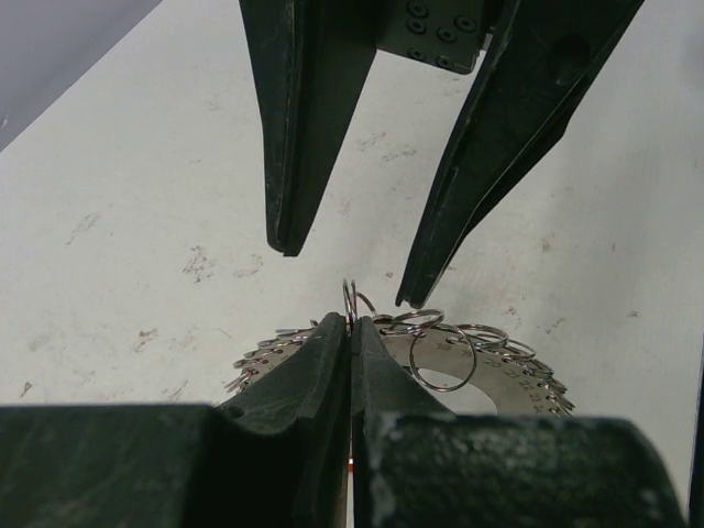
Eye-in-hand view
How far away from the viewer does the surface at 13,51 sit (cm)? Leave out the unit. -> 59.8
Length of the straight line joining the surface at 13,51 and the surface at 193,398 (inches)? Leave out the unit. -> 21.5
